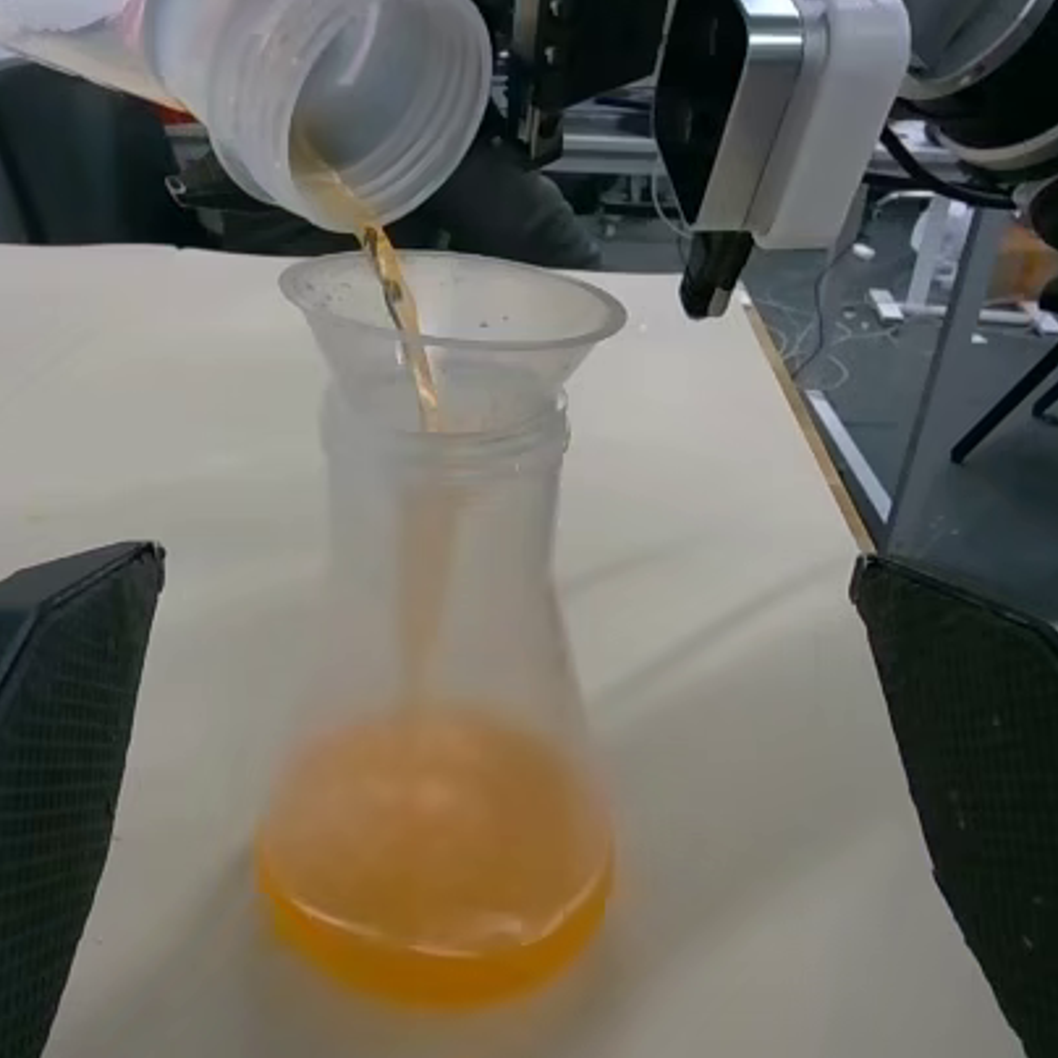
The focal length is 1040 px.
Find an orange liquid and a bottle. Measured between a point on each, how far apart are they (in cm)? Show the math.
Orange liquid: at (412, 907), depth ≈ 22.1 cm
Bottle: at (336, 37), depth ≈ 17.5 cm
Difference in the image plane ≈ 16.6 cm
Depth difference = 22.1 - 17.5 = 4.6 cm
Total distance = √(difference in the image plane² + depth difference²) = √(16.6² + 4.6²) = 17.2 cm
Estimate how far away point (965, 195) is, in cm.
32.2
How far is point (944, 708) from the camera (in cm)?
8.5
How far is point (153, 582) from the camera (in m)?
0.101
